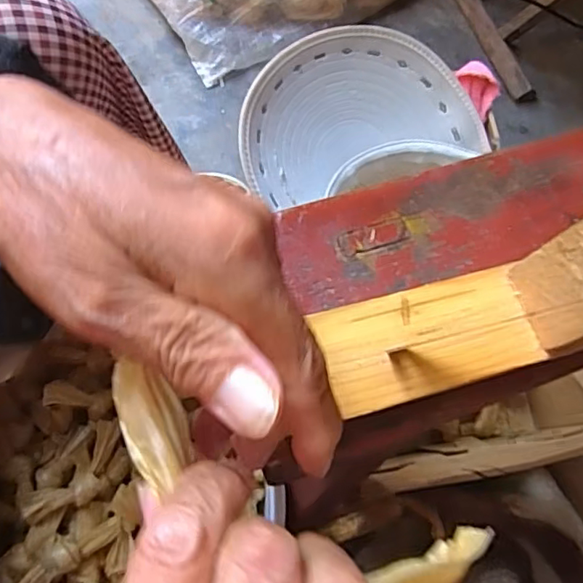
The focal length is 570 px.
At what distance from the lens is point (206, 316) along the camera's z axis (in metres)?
0.151

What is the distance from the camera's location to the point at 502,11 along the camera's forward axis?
0.897 metres

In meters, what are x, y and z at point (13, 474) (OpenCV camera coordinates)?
(-0.191, 0.120, 0.404)

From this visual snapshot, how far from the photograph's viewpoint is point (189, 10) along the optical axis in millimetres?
746

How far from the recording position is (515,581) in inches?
22.42

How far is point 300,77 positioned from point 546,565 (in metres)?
0.500

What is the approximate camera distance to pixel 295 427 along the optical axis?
6.80 inches

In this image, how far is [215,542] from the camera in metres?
0.161

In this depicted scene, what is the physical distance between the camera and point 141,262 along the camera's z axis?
0.147m

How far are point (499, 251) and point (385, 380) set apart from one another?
0.320 ft

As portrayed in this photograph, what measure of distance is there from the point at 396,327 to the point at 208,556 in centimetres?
13.4

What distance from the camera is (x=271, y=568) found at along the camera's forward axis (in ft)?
0.491

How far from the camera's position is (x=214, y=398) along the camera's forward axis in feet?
0.494

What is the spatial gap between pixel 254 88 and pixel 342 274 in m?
0.225

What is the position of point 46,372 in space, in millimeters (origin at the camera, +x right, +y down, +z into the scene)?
(-183, 56, 428)

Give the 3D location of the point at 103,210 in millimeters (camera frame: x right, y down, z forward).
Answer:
(-49, -22, 143)

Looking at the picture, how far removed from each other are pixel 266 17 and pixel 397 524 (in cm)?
65.7

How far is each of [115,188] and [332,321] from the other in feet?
0.439
